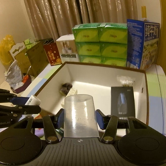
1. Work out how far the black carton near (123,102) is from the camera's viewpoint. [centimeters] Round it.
28cm
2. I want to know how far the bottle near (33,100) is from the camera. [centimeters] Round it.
17cm
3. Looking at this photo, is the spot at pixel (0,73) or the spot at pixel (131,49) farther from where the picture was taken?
the spot at pixel (0,73)
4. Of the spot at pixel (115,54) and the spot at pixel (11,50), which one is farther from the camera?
the spot at pixel (11,50)
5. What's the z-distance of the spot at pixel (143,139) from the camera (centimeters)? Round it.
5cm
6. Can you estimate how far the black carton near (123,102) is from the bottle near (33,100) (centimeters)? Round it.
25cm
